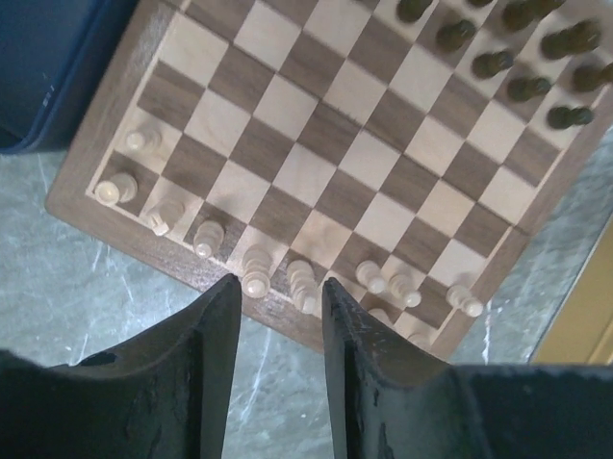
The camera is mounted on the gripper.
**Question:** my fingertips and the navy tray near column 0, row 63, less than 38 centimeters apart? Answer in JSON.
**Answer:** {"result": true}

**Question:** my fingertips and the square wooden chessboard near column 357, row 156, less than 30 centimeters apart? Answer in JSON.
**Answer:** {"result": true}

